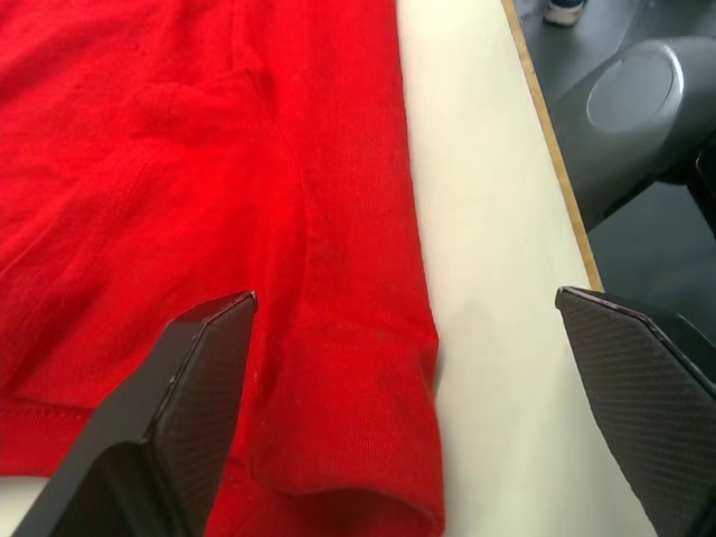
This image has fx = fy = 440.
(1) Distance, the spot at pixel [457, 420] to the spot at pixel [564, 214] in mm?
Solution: 73 mm
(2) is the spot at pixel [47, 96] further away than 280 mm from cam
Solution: No
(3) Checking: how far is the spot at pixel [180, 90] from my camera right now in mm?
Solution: 156 mm
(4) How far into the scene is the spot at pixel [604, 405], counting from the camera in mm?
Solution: 84 mm
